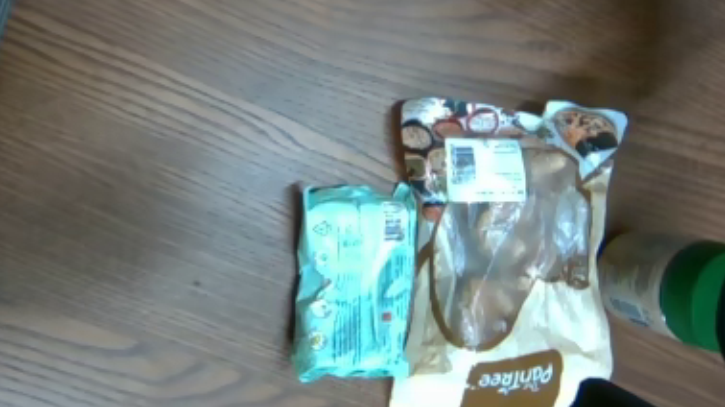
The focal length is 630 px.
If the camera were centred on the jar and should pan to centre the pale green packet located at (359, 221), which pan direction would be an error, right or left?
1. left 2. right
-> 2.
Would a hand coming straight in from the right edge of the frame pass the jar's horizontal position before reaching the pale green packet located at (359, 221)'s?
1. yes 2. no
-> 1.
